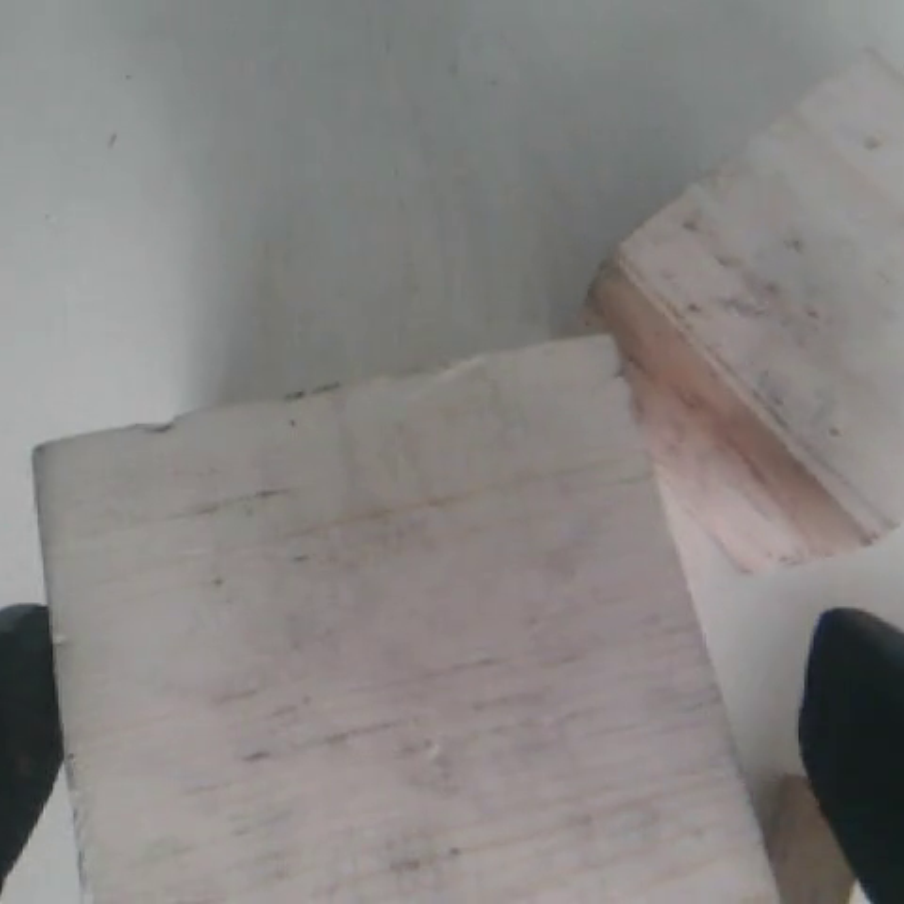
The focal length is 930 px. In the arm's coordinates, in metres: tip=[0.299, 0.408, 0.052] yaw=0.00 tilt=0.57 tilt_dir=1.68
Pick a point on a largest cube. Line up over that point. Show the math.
Largest cube: pixel (383, 643)
Spot straight below the gripper: (429, 662)
Gap right in the picture ≈ -0.006 m
Gap up in the picture ≈ 0.003 m
Picture right, in the arm's axes = (cos(yaw), sin(yaw)) = (cos(0.00), sin(0.00)) = (1.000, 0.000)
Picture up, in the arm's axes = (-sin(yaw), cos(yaw)) = (0.000, 1.000)
Move = gap right * picture right + gap up * picture up = -0.006 * (1.000, 0.000) + 0.003 * (0.000, 1.000) = (-0.006, 0.003) m
New position = tip + move = (0.299, 0.408) + (-0.006, 0.003) = (0.293, 0.411) m
Distance to move = sqrt((-0.006)^2 + 0.003^2) = 0.007 m
Lined up before moving (within 0.02 m)? 0.007 < 0.02, so yes
